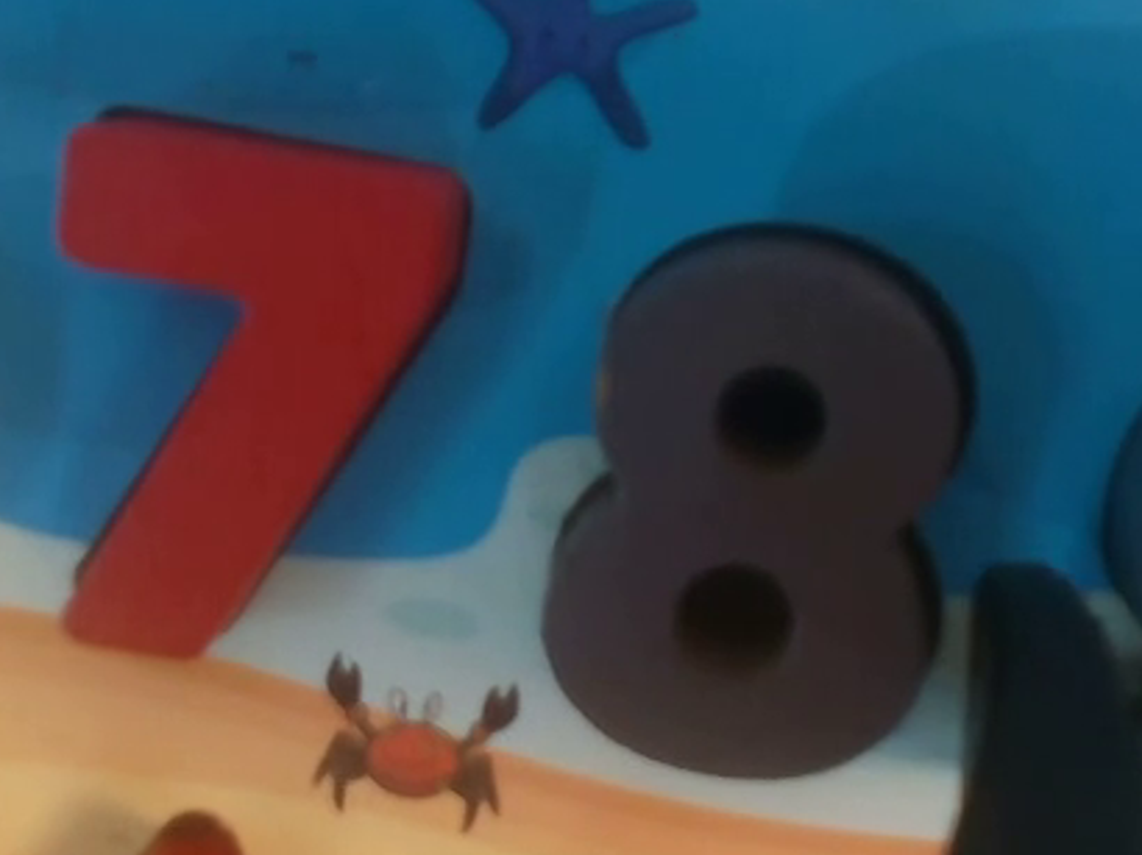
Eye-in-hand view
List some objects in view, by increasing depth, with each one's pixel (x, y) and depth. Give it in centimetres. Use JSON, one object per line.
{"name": "red number seven", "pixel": [338, 263], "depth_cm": 11.9}
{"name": "brown number eight", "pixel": [747, 589], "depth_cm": 12.4}

